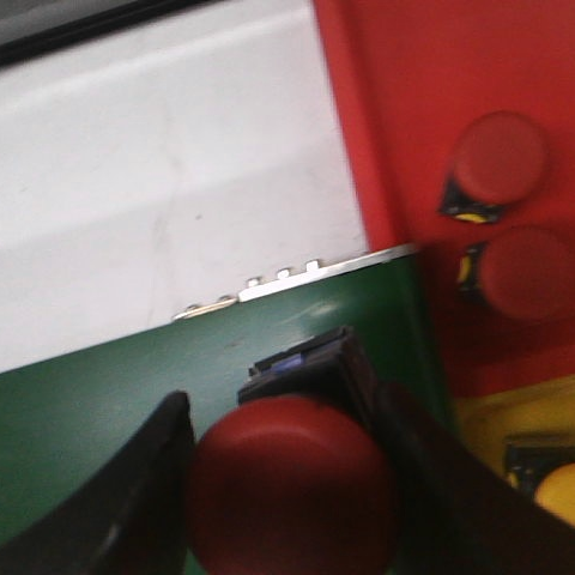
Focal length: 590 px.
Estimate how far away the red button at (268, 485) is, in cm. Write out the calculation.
Actual span ~ 3.2 cm
Opposite edges: (187, 485), (395, 485)
Apparent span = 395 - 187 = 208 px
Distance from the camera = focal length * actual span / apparent span = 590 * 3.2 / 208 = 9.1 cm
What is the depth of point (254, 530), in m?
0.090
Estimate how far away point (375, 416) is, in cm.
10.6
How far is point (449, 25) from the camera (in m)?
0.324
